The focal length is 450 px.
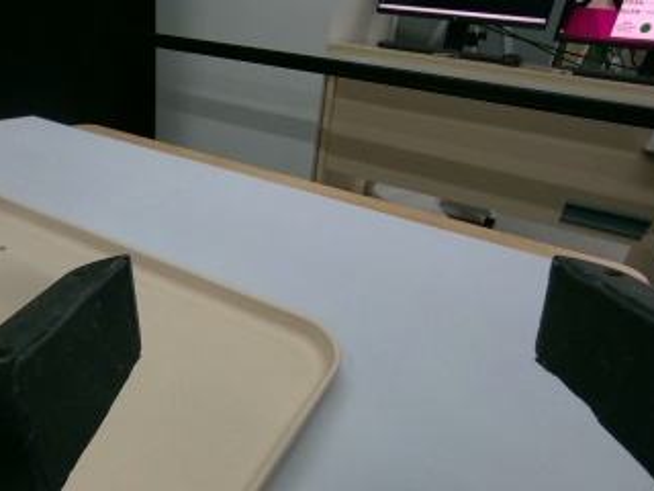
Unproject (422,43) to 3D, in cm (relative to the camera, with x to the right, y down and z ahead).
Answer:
(34.6, -73.8, 164.8)

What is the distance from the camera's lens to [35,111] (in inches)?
45.29

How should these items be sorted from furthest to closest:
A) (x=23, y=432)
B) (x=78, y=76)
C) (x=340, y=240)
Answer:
(x=78, y=76) → (x=340, y=240) → (x=23, y=432)

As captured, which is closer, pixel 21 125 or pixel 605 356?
pixel 605 356

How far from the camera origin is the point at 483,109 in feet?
4.284

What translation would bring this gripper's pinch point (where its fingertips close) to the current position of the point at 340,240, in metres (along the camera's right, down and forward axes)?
(0.010, -0.011, 0.272)

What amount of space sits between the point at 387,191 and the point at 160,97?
98.7 centimetres

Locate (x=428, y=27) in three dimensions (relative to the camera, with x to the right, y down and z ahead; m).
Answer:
(0.362, -0.783, 1.618)

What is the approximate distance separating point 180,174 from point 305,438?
366 millimetres

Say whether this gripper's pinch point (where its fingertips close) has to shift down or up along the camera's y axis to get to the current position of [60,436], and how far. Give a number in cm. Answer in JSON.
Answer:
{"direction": "down", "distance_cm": 2.2}

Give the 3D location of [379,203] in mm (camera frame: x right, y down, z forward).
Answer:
(61, -49, 530)

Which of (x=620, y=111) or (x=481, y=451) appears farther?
(x=620, y=111)

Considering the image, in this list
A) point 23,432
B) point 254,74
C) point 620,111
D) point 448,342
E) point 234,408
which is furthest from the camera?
point 254,74

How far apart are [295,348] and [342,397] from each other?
0.132 feet

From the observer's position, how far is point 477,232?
495 millimetres

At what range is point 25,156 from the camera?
1.551ft

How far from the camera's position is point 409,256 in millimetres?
375

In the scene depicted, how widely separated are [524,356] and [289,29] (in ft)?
4.633

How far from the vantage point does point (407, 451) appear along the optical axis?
197mm

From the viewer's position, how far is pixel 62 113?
3.986 feet

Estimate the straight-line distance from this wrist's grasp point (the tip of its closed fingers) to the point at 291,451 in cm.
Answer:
11.3

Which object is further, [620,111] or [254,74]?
[254,74]

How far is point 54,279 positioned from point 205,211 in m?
0.156

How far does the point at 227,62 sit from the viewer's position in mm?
1561

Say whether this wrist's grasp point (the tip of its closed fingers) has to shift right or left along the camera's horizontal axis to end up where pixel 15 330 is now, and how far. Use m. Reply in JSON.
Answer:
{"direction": "left", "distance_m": 0.046}

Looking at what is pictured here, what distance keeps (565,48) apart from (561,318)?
1814 mm

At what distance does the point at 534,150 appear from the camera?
4.231 ft
